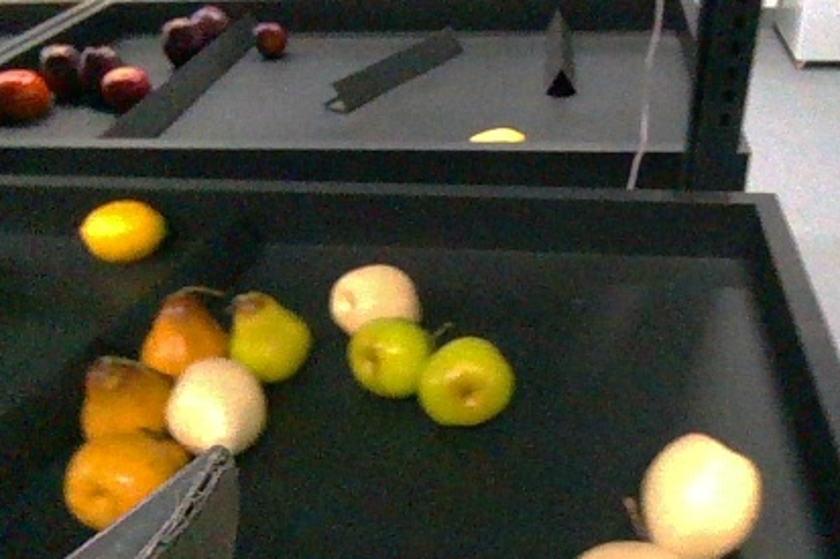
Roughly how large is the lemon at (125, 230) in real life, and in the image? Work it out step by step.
Actual size ≈ 9.2 cm
Edge pixels: (80, 230), (165, 230)
Size in the image = 165 − 80 = 85 px
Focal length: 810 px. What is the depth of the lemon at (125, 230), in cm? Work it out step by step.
Distance from the camera = focal length × actual size / size in the image = 810 × 9.2 / 85 = 87.7 cm
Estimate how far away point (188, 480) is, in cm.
8.9
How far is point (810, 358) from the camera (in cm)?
66.9
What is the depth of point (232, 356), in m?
0.74
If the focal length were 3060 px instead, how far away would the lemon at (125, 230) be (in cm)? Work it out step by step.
Distance from the camera = focal length × actual size / size in the image = 3060 × 9.2 / 85 = 331.2 cm
